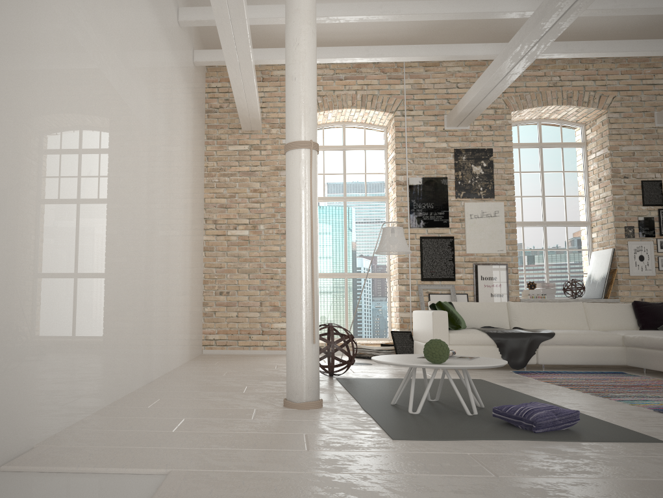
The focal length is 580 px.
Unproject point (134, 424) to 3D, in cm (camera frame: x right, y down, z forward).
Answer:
(-118, 105, 336)

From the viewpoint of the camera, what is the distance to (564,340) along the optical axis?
22.8ft

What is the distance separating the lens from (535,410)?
350cm

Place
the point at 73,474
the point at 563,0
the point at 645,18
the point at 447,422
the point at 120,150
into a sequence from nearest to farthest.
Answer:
the point at 73,474 → the point at 447,422 → the point at 120,150 → the point at 563,0 → the point at 645,18

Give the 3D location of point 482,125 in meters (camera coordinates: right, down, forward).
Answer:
(2.31, -1.91, 9.38)

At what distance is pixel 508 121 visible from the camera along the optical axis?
940 cm

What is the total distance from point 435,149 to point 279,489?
7.67 m

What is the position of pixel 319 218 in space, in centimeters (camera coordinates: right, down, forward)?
(-20, -50, 973)

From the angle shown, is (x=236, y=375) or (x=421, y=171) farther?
(x=421, y=171)

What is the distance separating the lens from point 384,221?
9.80m

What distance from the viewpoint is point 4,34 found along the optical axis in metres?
2.46

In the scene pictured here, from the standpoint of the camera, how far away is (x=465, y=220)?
916 centimetres

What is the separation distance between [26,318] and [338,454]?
1664mm

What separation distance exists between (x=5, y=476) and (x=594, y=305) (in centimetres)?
728

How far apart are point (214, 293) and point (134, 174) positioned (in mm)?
4259

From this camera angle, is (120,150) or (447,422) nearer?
(447,422)

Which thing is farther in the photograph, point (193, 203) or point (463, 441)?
point (193, 203)

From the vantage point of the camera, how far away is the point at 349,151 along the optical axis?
32.4 ft

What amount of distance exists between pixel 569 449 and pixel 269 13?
562 centimetres

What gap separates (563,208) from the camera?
33.0ft

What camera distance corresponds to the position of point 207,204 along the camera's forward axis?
8.91 metres

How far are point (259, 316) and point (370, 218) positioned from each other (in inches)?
99.3

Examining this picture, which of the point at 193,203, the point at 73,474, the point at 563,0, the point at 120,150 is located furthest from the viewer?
the point at 193,203
